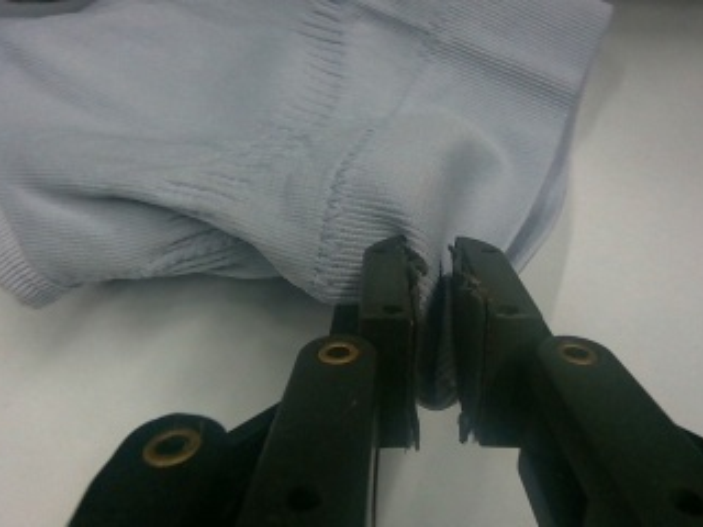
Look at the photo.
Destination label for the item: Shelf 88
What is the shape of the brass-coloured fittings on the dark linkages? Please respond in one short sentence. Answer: The brass-coloured fittings are circular, like small rings.
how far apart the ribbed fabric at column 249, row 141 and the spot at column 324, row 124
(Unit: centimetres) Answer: My estimate is 2.2 centimetres.
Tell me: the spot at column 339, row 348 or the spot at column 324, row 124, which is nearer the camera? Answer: The spot at column 339, row 348 is nearer.
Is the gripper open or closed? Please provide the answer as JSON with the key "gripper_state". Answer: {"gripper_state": "closed"}
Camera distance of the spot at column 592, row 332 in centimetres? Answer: The depth is 14.3 centimetres.
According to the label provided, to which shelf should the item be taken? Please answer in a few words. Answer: Shelf 88
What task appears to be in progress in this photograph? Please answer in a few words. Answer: Grasping or handling a piece of fabric
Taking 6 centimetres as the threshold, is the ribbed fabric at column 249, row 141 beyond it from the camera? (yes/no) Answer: Yes.
